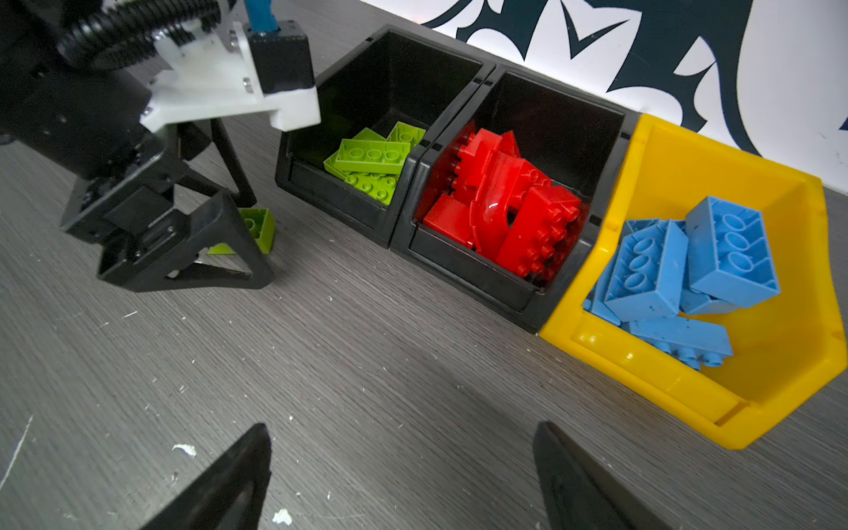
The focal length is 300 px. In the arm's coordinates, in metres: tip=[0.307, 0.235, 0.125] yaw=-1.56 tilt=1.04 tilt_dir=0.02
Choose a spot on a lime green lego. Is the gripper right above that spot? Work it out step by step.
Lime green lego: at (257, 217)
Going straight down, the gripper lands at: (414, 455)
Error right in the picture: about -0.139 m
Error up in the picture: about 0.168 m
Picture right, in the arm's axes = (cos(yaw), sin(yaw)) = (cos(-1.56), sin(-1.56)) = (0.011, -1.000)
Picture up, in the arm's axes = (-sin(yaw), cos(yaw)) = (1.000, 0.011)
Move = error right * picture right + error up * picture up = -0.139 * (0.011, -1.000) + 0.168 * (1.000, 0.011) = (0.166, 0.141) m
New position = tip + move = (0.307, 0.235) + (0.166, 0.141) = (0.473, 0.376) m
Length of the move = sqrt(0.166^2 + 0.141^2) = 0.218 m
Lined up (within 0.02 m)? 0.218 >= 0.02, so no
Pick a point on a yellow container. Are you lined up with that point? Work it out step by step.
Yellow container: at (731, 400)
Going straight down, the gripper lands at: (414, 455)
Error right in the picture: about 0.174 m
Error up in the picture: about 0.024 m
Picture right, in the arm's axes = (cos(yaw), sin(yaw)) = (cos(-1.56), sin(-1.56)) = (0.011, -1.000)
Picture up, in the arm's axes = (-sin(yaw), cos(yaw)) = (1.000, 0.011)
Move = error right * picture right + error up * picture up = 0.174 * (0.011, -1.000) + 0.024 * (1.000, 0.011) = (0.026, -0.174) m
New position = tip + move = (0.307, 0.235) + (0.026, -0.174) = (0.333, 0.061) m
Length of the move = sqrt(0.026^2 + (-0.174)^2) = 0.176 m
Lined up (within 0.02 m)? 0.176 >= 0.02, so no
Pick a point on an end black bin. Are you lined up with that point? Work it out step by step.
End black bin: at (572, 129)
Going straight down, the gripper lands at: (414, 455)
Error right in the picture: about 0.137 m
Error up in the picture: about 0.227 m
Picture right, in the arm's axes = (cos(yaw), sin(yaw)) = (cos(-1.56), sin(-1.56)) = (0.011, -1.000)
Picture up, in the arm's axes = (-sin(yaw), cos(yaw)) = (1.000, 0.011)
Move = error right * picture right + error up * picture up = 0.137 * (0.011, -1.000) + 0.227 * (1.000, 0.011) = (0.229, -0.135) m
New position = tip + move = (0.307, 0.235) + (0.229, -0.135) = (0.536, 0.100) m
Length of the move = sqrt(0.229^2 + (-0.135)^2) = 0.266 m
Lined up (within 0.02 m)? 0.266 >= 0.02, so no
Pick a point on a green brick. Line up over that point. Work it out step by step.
Green brick: at (363, 155)
Going straight down, the gripper lands at: (414, 455)
Error right in the picture: about -0.045 m
Error up in the picture: about 0.209 m
Picture right, in the arm's axes = (cos(yaw), sin(yaw)) = (cos(-1.56), sin(-1.56)) = (0.011, -1.000)
Picture up, in the arm's axes = (-sin(yaw), cos(yaw)) = (1.000, 0.011)
Move = error right * picture right + error up * picture up = -0.045 * (0.011, -1.000) + 0.209 * (1.000, 0.011) = (0.209, 0.047) m
New position = tip + move = (0.307, 0.235) + (0.209, 0.047) = (0.516, 0.282) m
Length of the move = sqrt(0.209^2 + 0.047^2) = 0.214 m
Lined up to begin with (within 0.02 m)? 0.214 >= 0.02, so no
